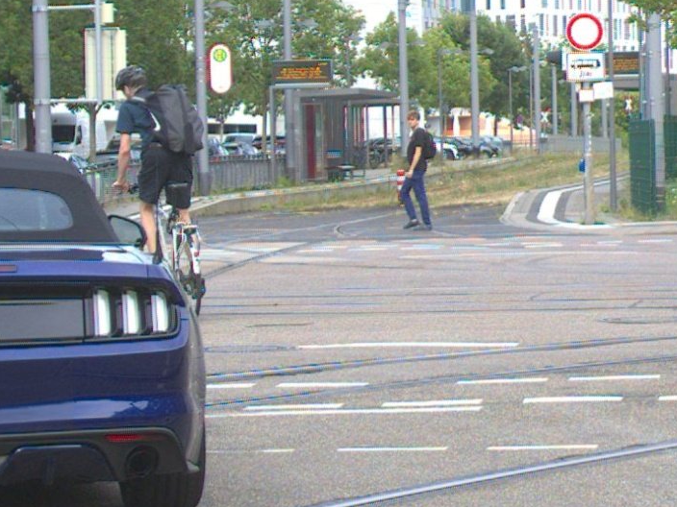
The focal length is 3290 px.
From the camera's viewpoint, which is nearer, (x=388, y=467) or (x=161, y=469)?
(x=161, y=469)

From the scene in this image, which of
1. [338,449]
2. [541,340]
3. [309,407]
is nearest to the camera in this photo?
[338,449]

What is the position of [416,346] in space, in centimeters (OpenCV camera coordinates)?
(50, 58, 2098)

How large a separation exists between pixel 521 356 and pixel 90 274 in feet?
29.6

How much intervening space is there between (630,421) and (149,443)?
5.17 metres

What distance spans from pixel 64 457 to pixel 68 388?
23cm

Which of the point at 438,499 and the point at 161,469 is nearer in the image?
the point at 161,469

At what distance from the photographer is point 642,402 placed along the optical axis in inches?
639

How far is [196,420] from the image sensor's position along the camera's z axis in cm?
1099

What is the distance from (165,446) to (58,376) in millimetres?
465

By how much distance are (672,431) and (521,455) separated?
1.20 m

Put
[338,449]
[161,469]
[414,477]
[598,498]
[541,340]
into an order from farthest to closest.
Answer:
[541,340], [338,449], [414,477], [598,498], [161,469]

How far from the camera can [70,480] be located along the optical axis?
11.0m

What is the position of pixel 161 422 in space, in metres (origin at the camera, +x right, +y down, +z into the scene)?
(-0.59, 0.56, 10.98)

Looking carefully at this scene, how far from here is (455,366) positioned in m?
19.1

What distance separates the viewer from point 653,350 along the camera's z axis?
2010cm

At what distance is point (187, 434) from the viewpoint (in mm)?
11067

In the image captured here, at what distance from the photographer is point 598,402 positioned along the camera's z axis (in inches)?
641

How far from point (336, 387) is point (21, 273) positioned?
7059mm

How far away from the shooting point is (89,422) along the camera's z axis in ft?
35.6

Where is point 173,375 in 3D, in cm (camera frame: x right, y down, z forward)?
(-55, 40, 1100)

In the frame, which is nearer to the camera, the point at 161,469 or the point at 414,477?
the point at 161,469

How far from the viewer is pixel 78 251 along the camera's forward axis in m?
11.4
